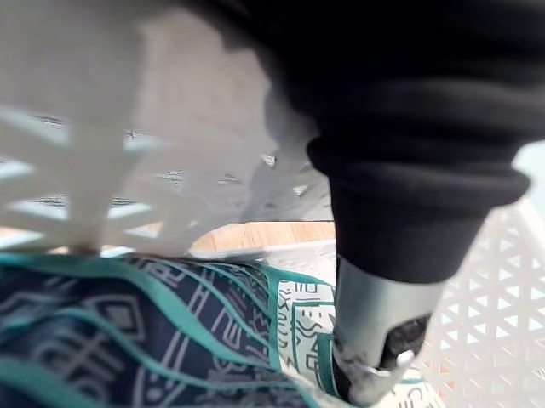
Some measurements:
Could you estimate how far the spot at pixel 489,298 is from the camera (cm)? 14 cm
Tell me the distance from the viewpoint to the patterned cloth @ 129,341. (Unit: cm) 5 cm
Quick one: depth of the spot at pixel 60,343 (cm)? 5 cm
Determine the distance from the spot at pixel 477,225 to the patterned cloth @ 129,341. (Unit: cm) 7 cm
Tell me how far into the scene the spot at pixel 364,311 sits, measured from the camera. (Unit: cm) 7 cm
